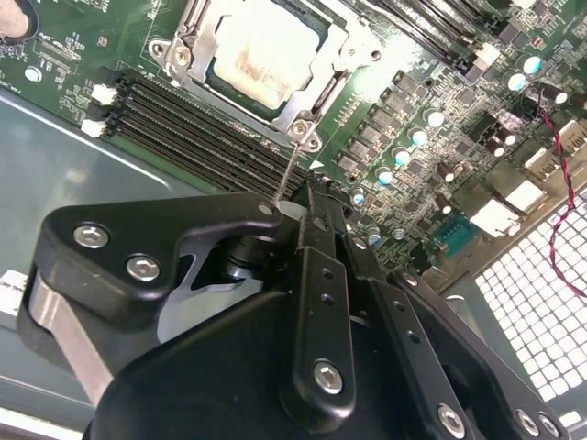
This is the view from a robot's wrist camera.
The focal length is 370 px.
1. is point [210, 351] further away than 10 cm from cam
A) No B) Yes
A)
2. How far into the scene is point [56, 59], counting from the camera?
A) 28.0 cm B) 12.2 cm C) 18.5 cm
C)
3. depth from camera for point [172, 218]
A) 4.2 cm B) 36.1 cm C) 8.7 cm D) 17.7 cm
C)
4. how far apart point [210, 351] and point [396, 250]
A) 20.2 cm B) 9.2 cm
A)
